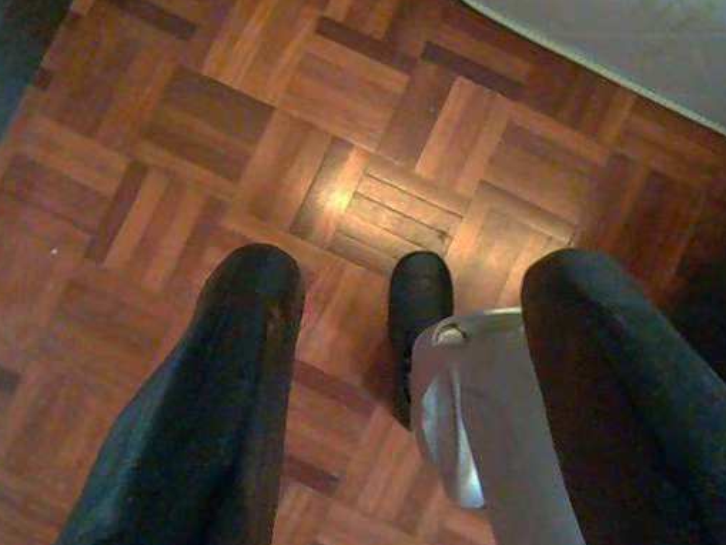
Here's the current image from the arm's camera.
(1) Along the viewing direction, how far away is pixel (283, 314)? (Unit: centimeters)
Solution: 8.7 cm
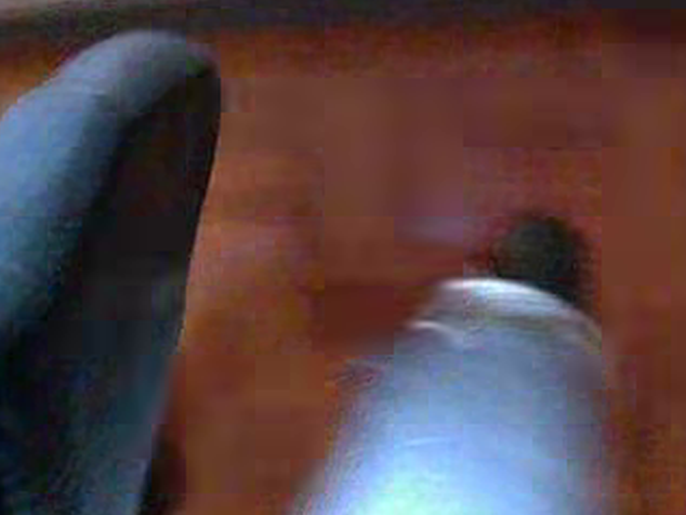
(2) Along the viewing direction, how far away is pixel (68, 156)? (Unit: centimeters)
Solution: 6.8 cm
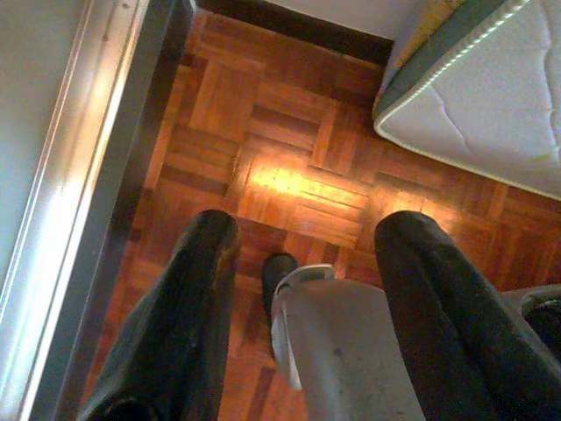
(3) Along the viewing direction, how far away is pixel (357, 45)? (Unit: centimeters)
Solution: 59.3 cm
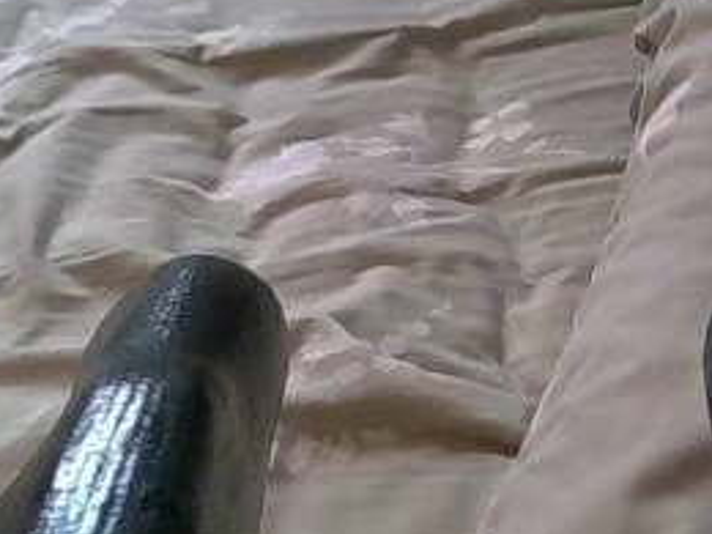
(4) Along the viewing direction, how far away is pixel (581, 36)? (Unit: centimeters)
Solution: 69.5 cm
